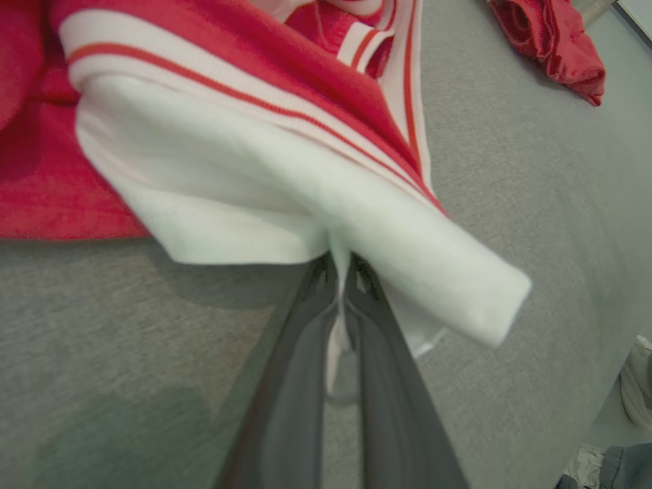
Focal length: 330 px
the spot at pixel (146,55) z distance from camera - 0.08 meters
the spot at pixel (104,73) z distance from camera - 0.08 meters
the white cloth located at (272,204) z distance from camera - 0.10 meters
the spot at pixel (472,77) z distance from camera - 0.24 meters
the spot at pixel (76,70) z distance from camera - 0.08 meters
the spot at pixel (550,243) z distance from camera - 0.21 meters
